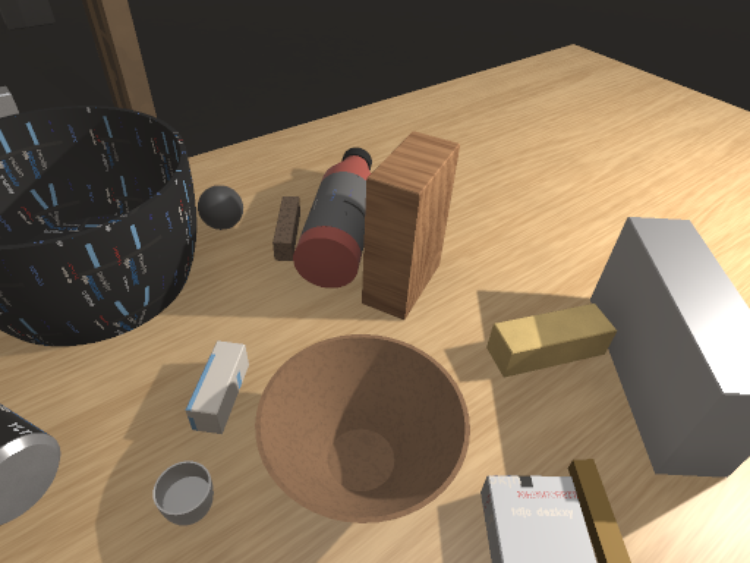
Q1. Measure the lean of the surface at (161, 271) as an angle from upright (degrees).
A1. 9°

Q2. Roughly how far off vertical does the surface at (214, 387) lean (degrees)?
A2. 90°

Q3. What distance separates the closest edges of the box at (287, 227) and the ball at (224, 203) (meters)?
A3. 0.033 m

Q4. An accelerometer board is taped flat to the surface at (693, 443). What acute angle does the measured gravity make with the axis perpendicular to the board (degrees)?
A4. 90°

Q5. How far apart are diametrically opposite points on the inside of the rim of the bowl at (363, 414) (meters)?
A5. 0.112 m

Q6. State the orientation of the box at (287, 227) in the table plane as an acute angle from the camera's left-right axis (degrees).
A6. 90°

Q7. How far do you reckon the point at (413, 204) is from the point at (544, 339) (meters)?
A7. 0.132 m

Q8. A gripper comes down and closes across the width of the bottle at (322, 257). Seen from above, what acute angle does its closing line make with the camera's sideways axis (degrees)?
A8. 5°

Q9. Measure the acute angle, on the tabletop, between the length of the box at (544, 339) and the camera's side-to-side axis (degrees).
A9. 17°

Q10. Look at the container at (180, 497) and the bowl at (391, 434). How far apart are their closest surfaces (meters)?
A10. 0.041 m

